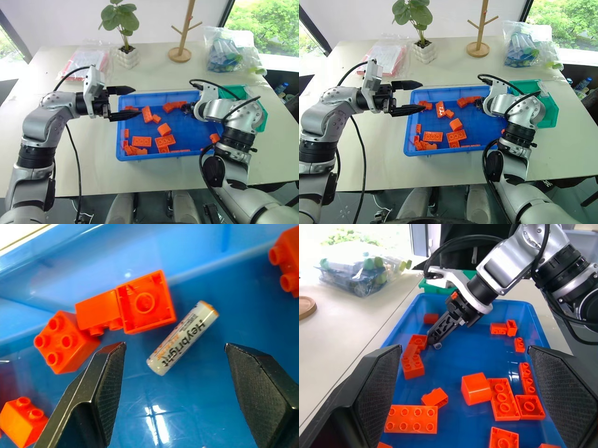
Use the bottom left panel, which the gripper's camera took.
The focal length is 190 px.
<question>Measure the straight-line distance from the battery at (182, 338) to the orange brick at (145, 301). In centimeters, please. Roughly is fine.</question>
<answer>Roughly 3 centimeters</answer>
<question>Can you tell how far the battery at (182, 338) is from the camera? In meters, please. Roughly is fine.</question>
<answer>Roughly 0.11 meters</answer>
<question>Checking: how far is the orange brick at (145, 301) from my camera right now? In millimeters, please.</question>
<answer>Roughly 111 millimeters</answer>
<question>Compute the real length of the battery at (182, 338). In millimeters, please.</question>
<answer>Roughly 52 millimeters</answer>
